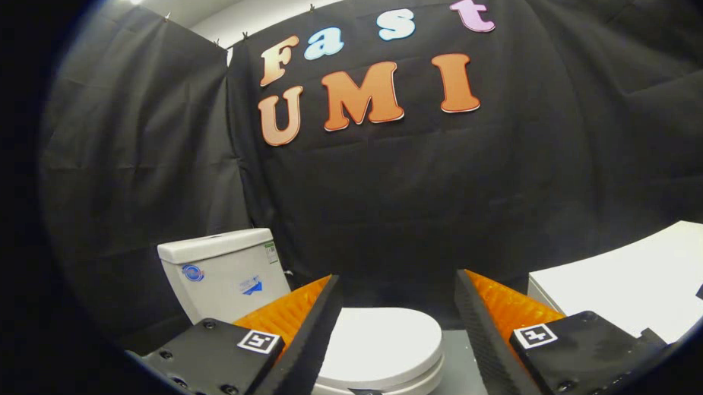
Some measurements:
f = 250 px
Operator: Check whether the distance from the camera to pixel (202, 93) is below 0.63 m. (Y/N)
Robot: N
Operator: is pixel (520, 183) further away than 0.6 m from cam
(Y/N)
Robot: Y
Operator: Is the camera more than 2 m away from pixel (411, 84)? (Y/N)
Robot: N
